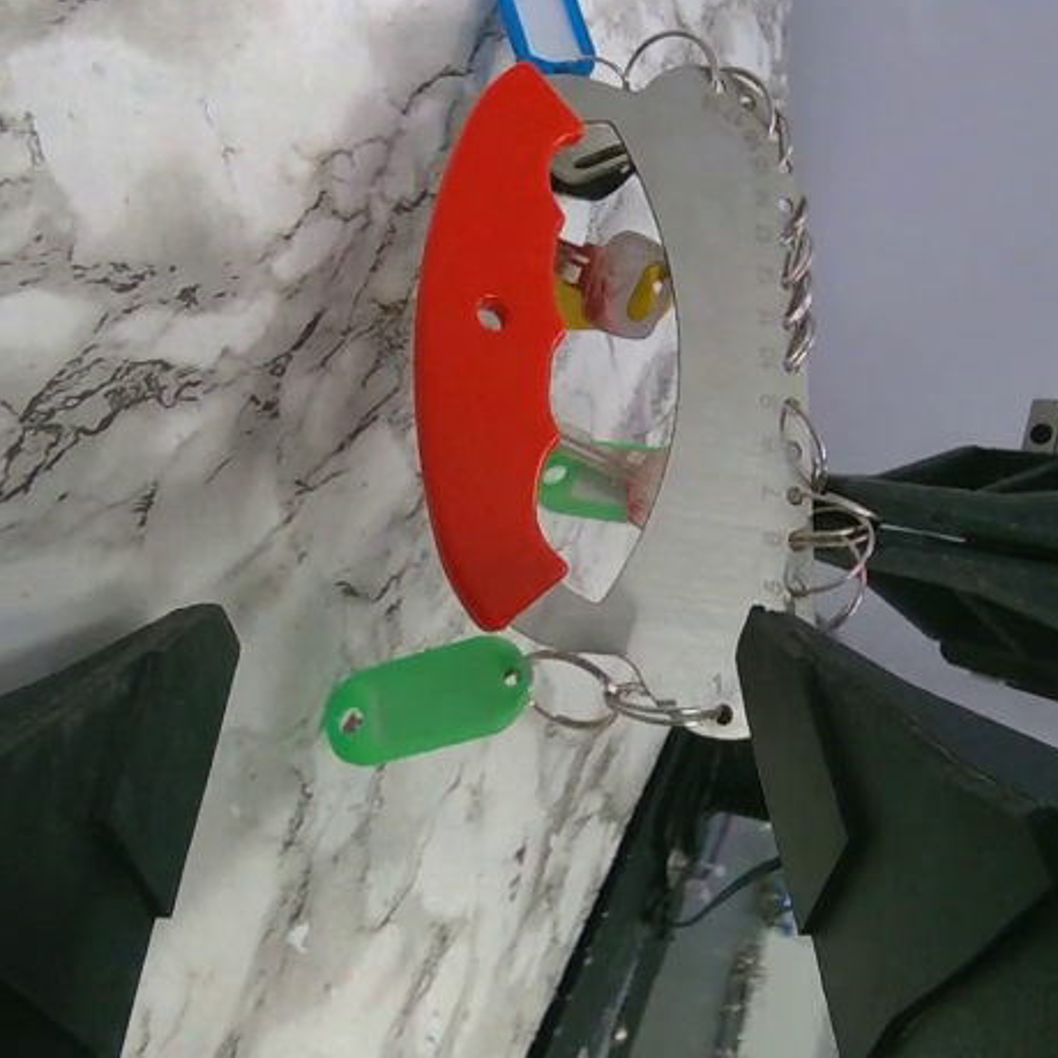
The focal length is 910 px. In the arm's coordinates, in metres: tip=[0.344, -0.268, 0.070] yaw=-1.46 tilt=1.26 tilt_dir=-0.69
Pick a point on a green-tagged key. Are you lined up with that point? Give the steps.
Green-tagged key: pixel (452, 694)
Going straight down, the gripper lands at: (231, 598)
Gap right in the image ≈ 0.027 m
Gap up in the image ≈ -0.023 m
Image right, in the arm's axes = (cos(yaw), sin(yaw)) = (cos(-1.46), sin(-1.46)) = (0.111, -0.994)
Image up, in the arm's axes = (-sin(yaw), cos(yaw)) = (0.994, 0.111)
Move = gap right * image right + gap up * image up = 0.027 * (0.111, -0.994) + (-0.023) * (0.994, 0.111) = (-0.020, -0.029) m
Target = tip + move = (0.344, -0.268) + (-0.020, -0.029) = (0.324, -0.297) m
Length of the move = sqrt((-0.020)^2 + (-0.029)^2) = 0.035 m
Lined up (within 0.02 m)? 0.035 >= 0.02, so no
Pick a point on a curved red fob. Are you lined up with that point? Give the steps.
Curved red fob: pixel (487, 321)
Going straight down, the gripper lands at: (231, 598)
Gap right in the image ≈ 0.030 m
Gap up in the image ≈ 0.052 m
Image right, in the arm's axes = (cos(yaw), sin(yaw)) = (cos(-1.46), sin(-1.46)) = (0.111, -0.994)
Image up, in the arm's axes = (-sin(yaw), cos(yaw)) = (0.994, 0.111)
Move = gap right * image right + gap up * image up = 0.030 * (0.111, -0.994) + 0.052 * (0.994, 0.111) = (0.055, -0.024) m
Target = tip + move = (0.344, -0.268) + (0.055, -0.024) = (0.399, -0.292) m
Length of the move = sqrt(0.055^2 + (-0.024)^2) = 0.060 m
Lined up (within 0.02 m)? 0.060 >= 0.02, so no
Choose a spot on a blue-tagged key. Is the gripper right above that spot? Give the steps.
Blue-tagged key: pixel (545, 21)
Going straight down, the gripper lands at: (231, 598)
Gap right in the image ≈ 0.105 m
Gap up in the image ≈ 0.134 m
Image right, in the arm's axes = (cos(yaw), sin(yaw)) = (cos(-1.46), sin(-1.46)) = (0.111, -0.994)
Image up, in the arm's axes = (-sin(yaw), cos(yaw)) = (0.994, 0.111)
Move = gap right * image right + gap up * image up = 0.105 * (0.111, -0.994) + 0.134 * (0.994, 0.111) = (0.145, -0.089) m
Target = tip + move = (0.344, -0.268) + (0.145, -0.089) = (0.489, -0.357) m
Length of the move = sqrt(0.145^2 + (-0.089)^2) = 0.170 m
Lined up (within 0.02 m)? 0.170 >= 0.02, so no
